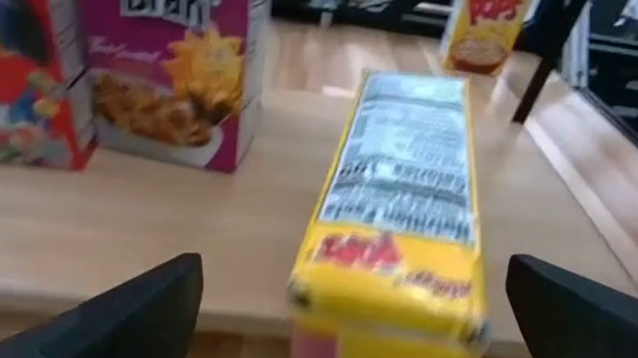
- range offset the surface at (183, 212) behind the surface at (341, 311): 11.5 centimeters.
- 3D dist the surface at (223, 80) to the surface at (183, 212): 6.3 centimeters.
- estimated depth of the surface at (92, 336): 6.3 centimeters.
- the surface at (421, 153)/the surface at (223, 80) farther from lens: The surface at (223, 80).
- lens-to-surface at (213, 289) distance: 17.0 centimeters.
